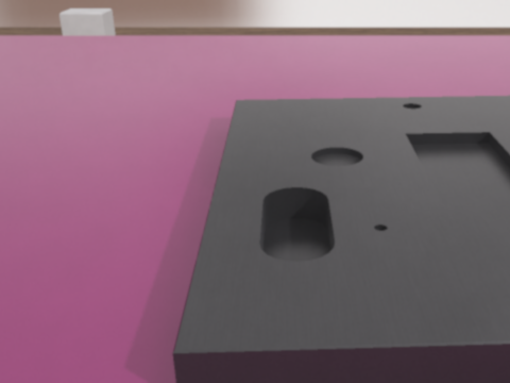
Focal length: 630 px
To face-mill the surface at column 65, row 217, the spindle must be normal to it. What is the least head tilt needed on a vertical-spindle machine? About 0 degrees
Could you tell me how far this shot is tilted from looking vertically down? About 66 degrees
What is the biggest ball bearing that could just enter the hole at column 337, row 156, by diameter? About 2 cm
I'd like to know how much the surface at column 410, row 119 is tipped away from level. About 0 degrees
